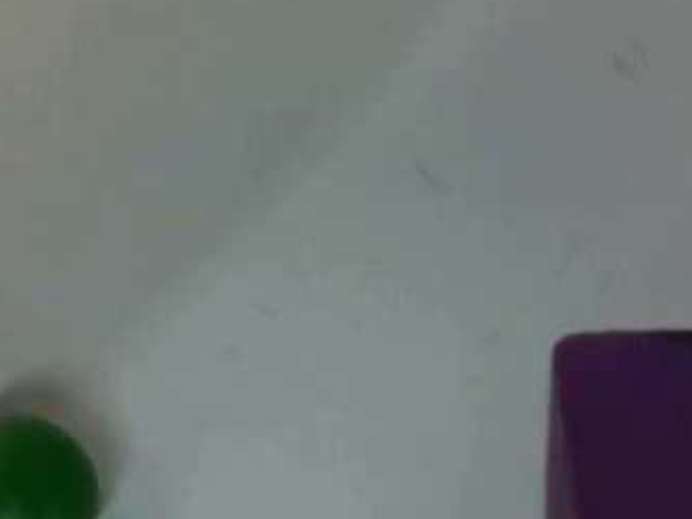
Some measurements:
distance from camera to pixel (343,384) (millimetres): 369
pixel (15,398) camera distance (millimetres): 364
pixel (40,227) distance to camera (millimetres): 366
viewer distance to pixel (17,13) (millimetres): 368
